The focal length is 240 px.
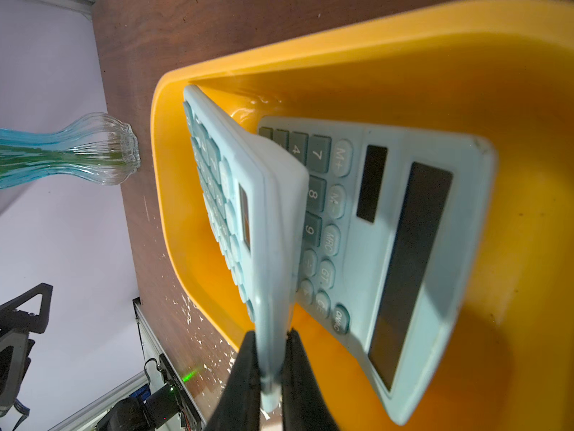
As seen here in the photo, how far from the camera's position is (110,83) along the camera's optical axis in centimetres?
42.5

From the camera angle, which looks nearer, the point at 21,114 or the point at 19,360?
the point at 19,360

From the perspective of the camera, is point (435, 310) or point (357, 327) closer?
point (435, 310)

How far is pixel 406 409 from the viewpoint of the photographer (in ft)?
0.347

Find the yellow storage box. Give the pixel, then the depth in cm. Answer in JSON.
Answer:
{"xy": [171, 178], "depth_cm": 18.9}

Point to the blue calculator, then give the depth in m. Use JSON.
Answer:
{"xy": [256, 208], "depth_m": 0.074}

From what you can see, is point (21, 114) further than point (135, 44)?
Yes

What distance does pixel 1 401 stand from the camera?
241mm

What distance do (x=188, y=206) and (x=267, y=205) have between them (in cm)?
15.0

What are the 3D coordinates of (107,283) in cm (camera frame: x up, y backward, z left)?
(-18.3, -65.2, 51.9)

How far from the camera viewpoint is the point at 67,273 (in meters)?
0.572

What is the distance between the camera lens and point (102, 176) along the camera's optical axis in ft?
1.220

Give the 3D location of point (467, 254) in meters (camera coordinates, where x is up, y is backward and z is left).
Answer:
(-0.011, -0.080, -0.055)

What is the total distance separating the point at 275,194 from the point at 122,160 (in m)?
0.420

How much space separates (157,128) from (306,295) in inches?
6.08

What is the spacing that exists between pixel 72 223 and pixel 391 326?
717 mm

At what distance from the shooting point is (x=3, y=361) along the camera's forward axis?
245 millimetres

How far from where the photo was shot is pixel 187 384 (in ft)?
1.724

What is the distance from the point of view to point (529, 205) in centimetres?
10.0
